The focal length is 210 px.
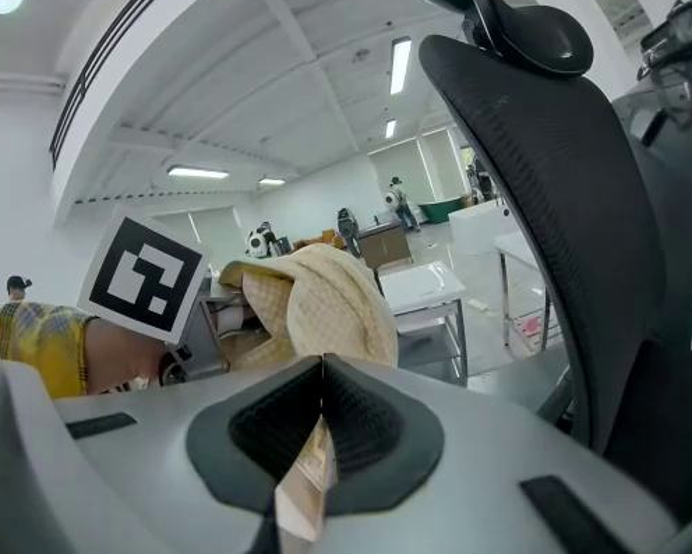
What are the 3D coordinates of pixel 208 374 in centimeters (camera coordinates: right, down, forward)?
(-9.2, 7.0, 12.4)

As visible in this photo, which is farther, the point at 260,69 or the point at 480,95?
the point at 260,69

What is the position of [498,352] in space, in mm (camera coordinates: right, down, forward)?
(1082, 552, 1328)

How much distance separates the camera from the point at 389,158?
4498mm

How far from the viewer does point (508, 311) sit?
124.9 cm

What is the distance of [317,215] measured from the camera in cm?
465.0

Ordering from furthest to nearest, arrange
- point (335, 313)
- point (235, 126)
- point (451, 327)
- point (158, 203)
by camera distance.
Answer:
point (158, 203), point (235, 126), point (451, 327), point (335, 313)

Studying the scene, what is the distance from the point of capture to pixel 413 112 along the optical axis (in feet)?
12.364

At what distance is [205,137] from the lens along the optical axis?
2086 millimetres

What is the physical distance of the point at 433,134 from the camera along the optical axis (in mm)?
4252

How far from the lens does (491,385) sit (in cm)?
83.3

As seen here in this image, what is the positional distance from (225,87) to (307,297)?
2537 millimetres

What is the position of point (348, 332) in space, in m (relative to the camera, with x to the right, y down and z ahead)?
(0.002, 0.050, 0.186)

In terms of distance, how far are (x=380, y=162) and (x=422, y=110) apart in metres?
1.546

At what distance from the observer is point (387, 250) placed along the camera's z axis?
3396 millimetres

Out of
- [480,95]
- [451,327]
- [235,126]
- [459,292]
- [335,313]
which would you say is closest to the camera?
[480,95]

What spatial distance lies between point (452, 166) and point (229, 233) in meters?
5.648

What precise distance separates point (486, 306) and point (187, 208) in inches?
209.02

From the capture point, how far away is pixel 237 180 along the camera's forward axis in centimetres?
384.5

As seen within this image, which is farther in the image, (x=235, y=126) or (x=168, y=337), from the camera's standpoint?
(x=235, y=126)

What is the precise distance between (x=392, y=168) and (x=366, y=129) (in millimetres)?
1116

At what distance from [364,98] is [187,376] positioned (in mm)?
3928

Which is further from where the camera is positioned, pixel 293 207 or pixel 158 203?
pixel 293 207
